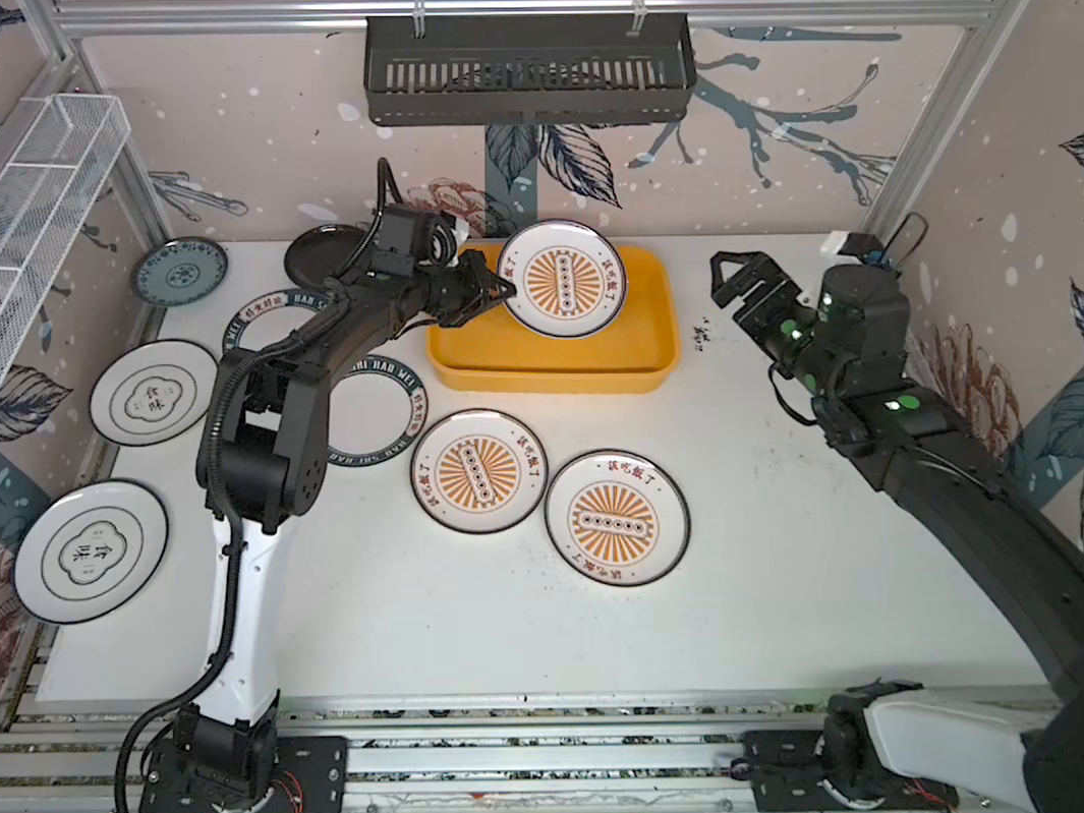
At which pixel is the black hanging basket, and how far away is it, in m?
(451, 76), 1.071 m
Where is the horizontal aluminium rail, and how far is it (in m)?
(414, 6), 0.915 m
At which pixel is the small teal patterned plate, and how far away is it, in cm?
(183, 269), 120.3 cm
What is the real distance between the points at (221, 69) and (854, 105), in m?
0.910
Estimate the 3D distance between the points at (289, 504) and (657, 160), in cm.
80.8
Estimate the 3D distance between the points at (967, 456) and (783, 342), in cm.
18.4
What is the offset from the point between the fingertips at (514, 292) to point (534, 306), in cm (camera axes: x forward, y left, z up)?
-0.1, -2.7, -1.9
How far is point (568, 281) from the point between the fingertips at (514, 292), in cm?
7.8
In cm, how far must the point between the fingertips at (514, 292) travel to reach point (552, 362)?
10.7
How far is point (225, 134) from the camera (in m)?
1.106
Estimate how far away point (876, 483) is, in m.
0.573
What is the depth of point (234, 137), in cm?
111.4
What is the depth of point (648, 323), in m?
1.109
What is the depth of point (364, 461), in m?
0.966
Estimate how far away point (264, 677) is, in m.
0.662
